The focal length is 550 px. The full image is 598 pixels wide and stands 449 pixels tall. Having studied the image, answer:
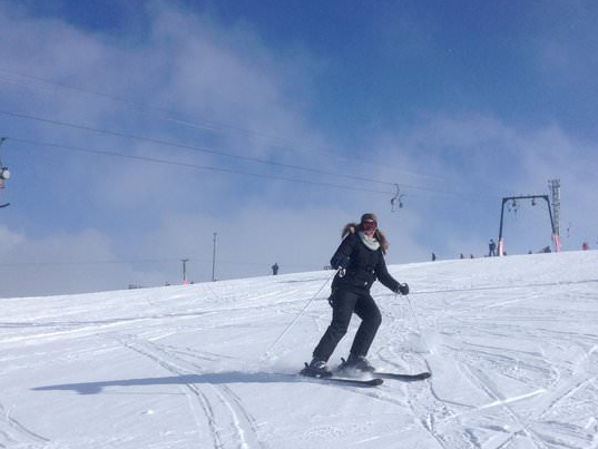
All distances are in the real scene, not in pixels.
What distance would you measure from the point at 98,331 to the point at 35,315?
4.85 meters

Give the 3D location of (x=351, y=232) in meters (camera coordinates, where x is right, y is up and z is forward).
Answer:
(0.53, -0.08, 5.53)

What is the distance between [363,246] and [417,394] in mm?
1591

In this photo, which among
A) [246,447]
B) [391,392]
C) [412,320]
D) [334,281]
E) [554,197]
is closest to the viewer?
[246,447]

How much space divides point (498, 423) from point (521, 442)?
14.9 inches

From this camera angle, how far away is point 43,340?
10072 mm

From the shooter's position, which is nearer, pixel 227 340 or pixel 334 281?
pixel 334 281

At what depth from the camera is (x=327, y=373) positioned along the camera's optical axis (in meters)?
5.31

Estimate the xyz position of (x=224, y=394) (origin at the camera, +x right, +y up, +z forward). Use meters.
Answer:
(-0.67, -1.53, 4.89)

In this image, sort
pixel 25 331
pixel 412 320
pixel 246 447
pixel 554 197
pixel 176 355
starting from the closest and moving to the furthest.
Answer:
1. pixel 246 447
2. pixel 176 355
3. pixel 412 320
4. pixel 25 331
5. pixel 554 197

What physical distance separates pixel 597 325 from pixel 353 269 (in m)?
4.11

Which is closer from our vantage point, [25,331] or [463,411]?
[463,411]

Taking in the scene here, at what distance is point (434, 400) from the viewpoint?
14.5ft

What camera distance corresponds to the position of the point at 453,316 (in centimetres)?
941

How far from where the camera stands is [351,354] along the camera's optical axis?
5687 mm

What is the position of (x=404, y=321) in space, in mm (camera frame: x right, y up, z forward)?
(1790, -1648, 9263)

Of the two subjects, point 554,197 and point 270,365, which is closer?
point 270,365

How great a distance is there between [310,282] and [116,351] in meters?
11.5

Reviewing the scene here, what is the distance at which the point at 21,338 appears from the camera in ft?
34.0

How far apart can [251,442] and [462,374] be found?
2.53 meters

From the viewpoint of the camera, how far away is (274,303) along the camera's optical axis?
1373cm

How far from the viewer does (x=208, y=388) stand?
5.17 metres

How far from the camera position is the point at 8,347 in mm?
9296
